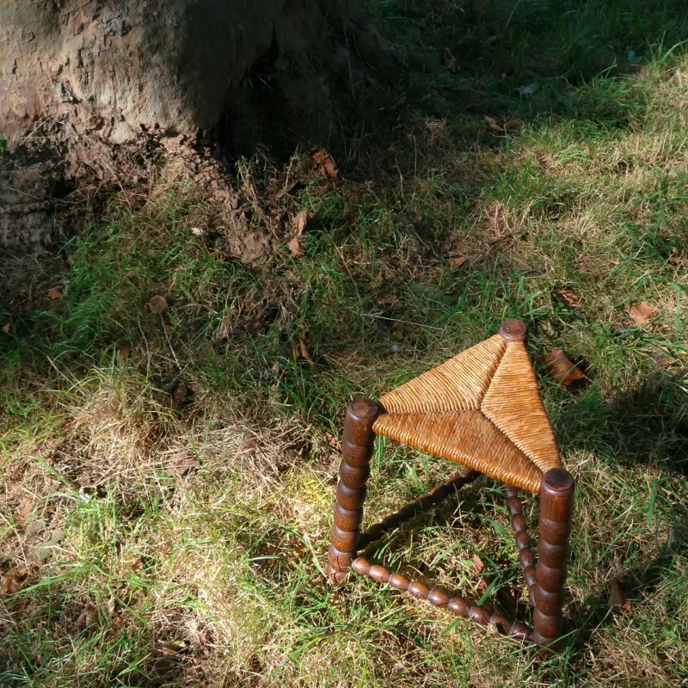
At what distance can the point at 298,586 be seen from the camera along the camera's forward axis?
89.0 inches

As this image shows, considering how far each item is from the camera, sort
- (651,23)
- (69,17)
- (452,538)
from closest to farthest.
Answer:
(452,538) < (69,17) < (651,23)

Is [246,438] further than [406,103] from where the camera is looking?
No

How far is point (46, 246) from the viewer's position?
3062 mm

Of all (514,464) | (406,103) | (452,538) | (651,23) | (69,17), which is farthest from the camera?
(651,23)

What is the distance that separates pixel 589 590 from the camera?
2.29 m

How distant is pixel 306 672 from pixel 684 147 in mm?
3049

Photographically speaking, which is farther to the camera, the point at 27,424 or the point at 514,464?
the point at 27,424

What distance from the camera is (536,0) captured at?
489 centimetres

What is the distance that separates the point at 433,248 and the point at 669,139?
54.1 inches

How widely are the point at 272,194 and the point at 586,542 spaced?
1.86 m

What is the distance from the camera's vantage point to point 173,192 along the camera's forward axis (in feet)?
10.2

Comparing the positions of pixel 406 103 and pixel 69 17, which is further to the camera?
pixel 406 103

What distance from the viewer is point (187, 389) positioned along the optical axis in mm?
2775

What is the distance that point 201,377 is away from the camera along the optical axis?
2760 mm

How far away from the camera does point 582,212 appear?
3.42 meters

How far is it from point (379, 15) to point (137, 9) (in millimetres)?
1922

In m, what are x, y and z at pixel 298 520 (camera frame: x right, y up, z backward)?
(-0.15, -0.58, -2.46)

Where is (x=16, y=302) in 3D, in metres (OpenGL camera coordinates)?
(-1.29, 0.16, -2.96)

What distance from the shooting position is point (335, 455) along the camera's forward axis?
266 centimetres

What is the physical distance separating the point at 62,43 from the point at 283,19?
38.9 inches

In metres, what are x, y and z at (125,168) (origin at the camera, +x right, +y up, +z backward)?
(-0.91, 0.73, -3.12)

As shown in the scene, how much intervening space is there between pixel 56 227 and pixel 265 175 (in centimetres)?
89
